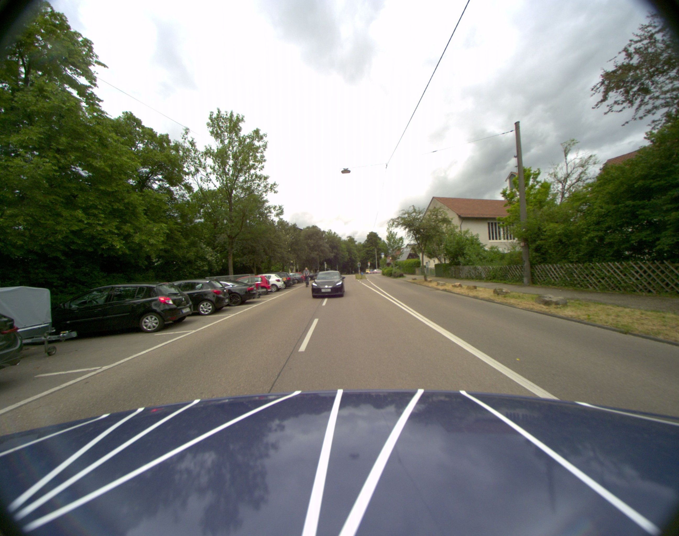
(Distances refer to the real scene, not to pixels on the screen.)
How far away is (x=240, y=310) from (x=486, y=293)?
12.2 meters

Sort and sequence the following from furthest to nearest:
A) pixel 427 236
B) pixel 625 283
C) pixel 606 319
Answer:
1. pixel 427 236
2. pixel 625 283
3. pixel 606 319

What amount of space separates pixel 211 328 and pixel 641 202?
14.7 m

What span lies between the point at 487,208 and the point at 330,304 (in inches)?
1820

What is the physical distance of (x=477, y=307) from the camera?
9.53 meters

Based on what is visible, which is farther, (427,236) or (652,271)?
(427,236)

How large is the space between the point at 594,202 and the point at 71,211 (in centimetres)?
2518

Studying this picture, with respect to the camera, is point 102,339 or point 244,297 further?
point 244,297

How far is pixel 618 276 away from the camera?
8951 mm

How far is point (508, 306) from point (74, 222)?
21.1 metres

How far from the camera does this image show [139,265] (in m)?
17.4

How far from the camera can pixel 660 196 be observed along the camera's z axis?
295 inches

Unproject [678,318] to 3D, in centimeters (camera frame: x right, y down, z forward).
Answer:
(829, 118, 586)

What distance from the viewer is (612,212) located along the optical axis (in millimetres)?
8347

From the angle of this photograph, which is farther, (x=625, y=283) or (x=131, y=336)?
(x=625, y=283)

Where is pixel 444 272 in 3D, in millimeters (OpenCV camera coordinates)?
(11070, 227, 25386)

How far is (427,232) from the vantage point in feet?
64.9

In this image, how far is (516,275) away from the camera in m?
14.3

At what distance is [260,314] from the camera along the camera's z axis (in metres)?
9.71

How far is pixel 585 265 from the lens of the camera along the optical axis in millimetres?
10673

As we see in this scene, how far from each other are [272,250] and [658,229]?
3260 centimetres

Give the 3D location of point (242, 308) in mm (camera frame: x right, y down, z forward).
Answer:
(-4787, 1855, 11654)

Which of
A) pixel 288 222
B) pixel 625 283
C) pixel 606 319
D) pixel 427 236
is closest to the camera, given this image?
pixel 606 319
